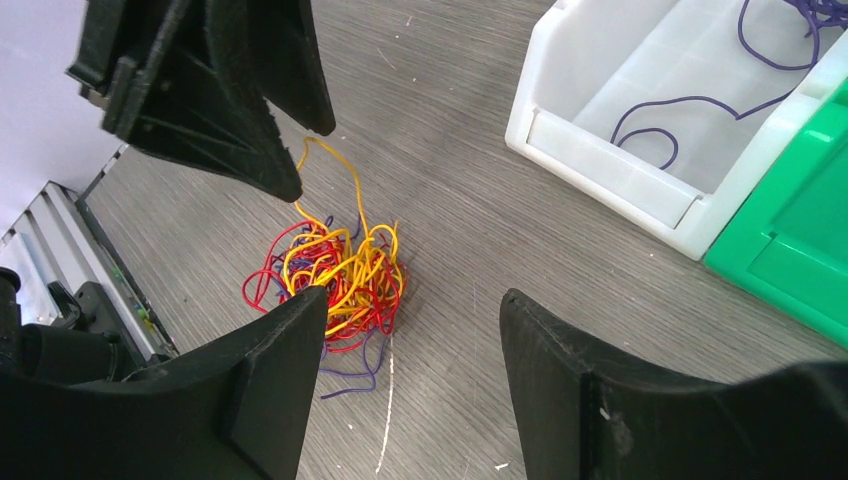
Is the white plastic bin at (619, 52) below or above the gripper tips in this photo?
Above.
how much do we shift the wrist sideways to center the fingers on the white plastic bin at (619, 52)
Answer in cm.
12.6 cm to the right.
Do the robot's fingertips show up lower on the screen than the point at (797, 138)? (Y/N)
Y.
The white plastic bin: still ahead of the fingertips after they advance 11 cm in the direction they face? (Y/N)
Y.
